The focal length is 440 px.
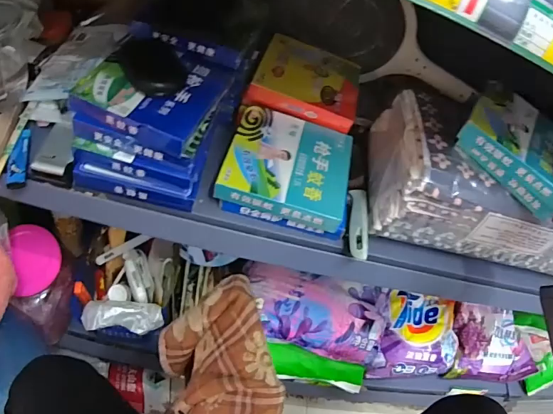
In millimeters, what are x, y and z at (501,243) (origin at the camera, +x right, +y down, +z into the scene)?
(272, 44, 484)

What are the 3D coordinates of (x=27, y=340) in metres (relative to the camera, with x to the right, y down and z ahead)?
(-0.339, 0.168, 0.499)

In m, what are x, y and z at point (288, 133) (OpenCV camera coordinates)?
(0.013, -0.087, 0.518)

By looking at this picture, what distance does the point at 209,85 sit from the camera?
1.525 ft

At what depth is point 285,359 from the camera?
2.243 feet

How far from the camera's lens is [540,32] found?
0.748ft

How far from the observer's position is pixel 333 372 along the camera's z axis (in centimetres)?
69.2

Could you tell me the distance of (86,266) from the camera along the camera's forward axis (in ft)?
2.240

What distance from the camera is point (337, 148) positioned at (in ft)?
1.701

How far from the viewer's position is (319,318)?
661 mm

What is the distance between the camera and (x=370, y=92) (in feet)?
2.267

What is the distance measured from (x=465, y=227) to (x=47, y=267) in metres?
0.562

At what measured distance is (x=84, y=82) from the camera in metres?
0.413
